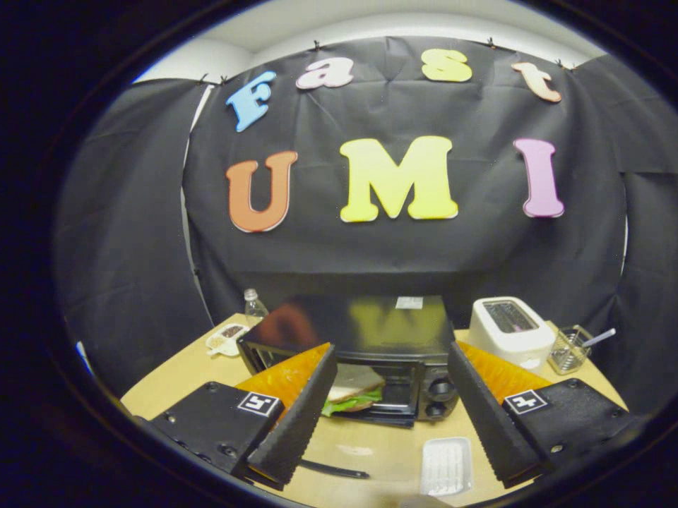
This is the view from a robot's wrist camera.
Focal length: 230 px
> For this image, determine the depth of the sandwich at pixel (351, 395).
30.4 centimetres.
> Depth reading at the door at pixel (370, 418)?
27.8 centimetres.
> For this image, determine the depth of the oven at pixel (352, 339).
30.7 centimetres.
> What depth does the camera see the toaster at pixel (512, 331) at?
28.5 centimetres.
